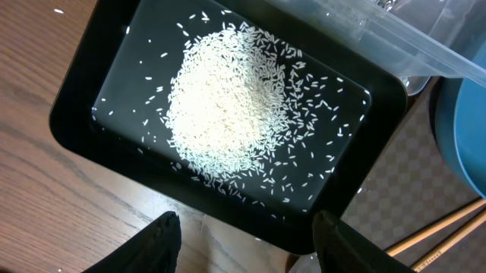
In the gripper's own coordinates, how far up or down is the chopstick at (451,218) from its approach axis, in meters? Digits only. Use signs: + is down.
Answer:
0.136
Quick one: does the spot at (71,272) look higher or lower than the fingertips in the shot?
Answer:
lower
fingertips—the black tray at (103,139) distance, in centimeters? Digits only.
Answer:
21.0
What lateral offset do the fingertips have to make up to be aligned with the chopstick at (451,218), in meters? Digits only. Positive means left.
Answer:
-0.239
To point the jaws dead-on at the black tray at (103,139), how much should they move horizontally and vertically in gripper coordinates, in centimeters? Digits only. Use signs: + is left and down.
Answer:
[14.2, 3.8]
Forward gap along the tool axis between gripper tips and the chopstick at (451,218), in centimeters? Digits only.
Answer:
14.1
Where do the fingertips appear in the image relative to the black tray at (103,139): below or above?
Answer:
below
